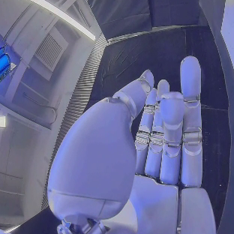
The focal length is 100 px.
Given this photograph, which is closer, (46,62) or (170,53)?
(170,53)

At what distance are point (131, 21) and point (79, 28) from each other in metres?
0.937

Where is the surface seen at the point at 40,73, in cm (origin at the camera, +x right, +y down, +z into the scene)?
(-131.7, -58.7, 141.2)

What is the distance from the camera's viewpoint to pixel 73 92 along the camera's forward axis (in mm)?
1447

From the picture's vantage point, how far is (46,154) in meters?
1.302

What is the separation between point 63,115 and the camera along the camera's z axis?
137.3 cm

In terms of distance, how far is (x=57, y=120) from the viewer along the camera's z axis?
1387 mm

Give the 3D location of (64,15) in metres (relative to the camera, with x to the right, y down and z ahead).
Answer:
(-0.792, -1.187, 1.120)

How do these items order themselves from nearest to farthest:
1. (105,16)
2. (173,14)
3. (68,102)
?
(173,14) → (105,16) → (68,102)

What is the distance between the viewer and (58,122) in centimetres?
136.9

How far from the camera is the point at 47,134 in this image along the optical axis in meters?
1.382

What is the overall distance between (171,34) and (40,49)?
1.985m

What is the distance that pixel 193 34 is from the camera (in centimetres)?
78.1

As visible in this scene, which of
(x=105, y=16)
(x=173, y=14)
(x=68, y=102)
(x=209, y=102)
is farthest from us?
(x=68, y=102)

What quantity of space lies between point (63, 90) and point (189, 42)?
1.818m

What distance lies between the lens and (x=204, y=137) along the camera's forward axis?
1.764 feet

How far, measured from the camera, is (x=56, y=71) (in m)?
1.610

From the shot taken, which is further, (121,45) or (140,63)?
(121,45)

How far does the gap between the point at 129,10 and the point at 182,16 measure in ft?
2.113

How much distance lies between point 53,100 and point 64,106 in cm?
31.1

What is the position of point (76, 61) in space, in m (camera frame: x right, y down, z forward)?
(-0.778, -0.851, 1.774)

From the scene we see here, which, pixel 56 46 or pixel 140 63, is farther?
pixel 56 46

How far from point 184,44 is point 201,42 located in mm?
197
